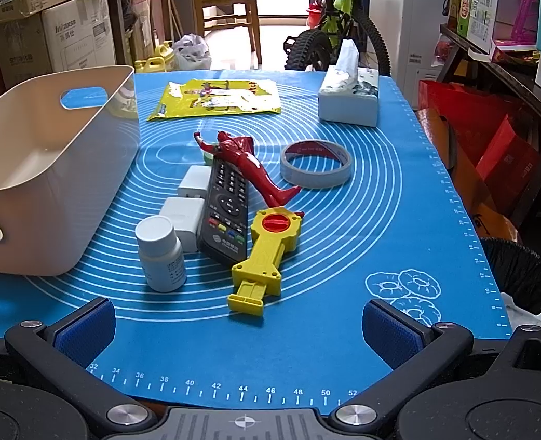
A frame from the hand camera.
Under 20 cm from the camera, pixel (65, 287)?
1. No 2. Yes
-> 1.
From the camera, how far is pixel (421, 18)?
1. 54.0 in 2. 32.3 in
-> 1.
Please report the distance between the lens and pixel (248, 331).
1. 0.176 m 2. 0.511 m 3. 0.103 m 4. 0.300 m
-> 4.
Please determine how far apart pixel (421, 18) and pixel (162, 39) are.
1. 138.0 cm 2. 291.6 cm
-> 1.
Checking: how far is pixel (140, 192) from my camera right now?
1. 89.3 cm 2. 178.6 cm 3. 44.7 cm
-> 3.
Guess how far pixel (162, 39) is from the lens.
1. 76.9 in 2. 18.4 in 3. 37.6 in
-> 1.
